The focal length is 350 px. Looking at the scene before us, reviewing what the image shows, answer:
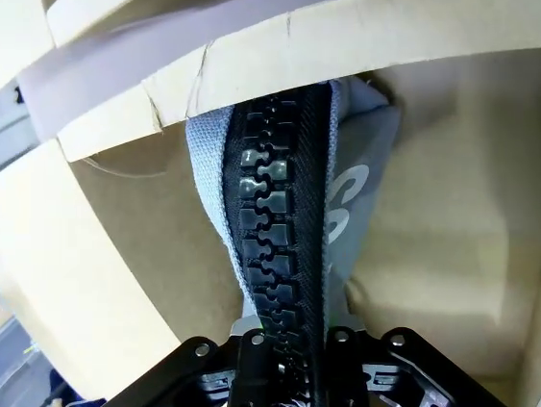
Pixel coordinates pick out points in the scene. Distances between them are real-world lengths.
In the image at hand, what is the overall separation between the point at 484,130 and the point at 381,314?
5.43 inches

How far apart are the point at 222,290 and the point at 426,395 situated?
0.480 feet

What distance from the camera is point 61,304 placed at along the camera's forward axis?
22.0 centimetres

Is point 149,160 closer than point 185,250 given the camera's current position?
Yes

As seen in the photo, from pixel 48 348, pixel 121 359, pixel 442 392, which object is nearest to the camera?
pixel 442 392

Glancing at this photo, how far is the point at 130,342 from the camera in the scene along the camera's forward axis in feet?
0.679

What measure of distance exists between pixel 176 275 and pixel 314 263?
0.118 metres

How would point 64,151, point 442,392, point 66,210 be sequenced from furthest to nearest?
point 66,210 > point 64,151 > point 442,392

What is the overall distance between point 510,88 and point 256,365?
0.139 meters

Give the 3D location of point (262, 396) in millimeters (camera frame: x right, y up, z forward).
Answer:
(-2, -53, 86)

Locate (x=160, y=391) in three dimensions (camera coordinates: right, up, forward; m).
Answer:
(-0.034, -0.057, 0.094)

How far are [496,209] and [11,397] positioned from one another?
5364 mm

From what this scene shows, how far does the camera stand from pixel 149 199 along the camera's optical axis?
0.569 feet

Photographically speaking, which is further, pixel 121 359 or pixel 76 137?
pixel 121 359

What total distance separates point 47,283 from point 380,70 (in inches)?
9.70

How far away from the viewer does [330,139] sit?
89mm

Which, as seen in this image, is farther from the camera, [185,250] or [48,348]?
[48,348]

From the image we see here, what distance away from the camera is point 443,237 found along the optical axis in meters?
0.165

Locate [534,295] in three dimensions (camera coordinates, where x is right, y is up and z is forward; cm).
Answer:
(14.6, -5.0, 15.1)

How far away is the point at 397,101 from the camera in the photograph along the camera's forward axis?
142mm

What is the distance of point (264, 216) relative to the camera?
0.291 feet

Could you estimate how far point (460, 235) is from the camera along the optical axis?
0.523 ft

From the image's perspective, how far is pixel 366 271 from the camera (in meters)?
0.204
